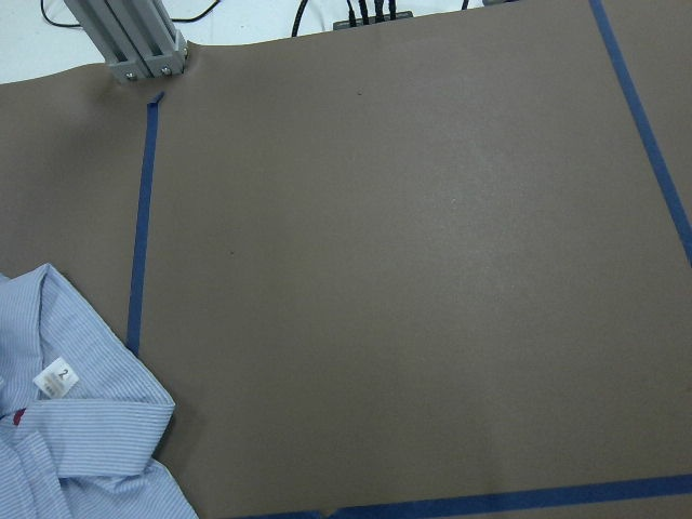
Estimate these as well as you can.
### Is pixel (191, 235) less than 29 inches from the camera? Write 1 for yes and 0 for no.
1

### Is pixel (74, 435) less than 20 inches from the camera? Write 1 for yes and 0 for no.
1

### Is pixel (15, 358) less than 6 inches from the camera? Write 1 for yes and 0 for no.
0

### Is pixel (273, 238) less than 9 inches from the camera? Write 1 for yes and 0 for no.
0

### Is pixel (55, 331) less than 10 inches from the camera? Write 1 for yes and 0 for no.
0

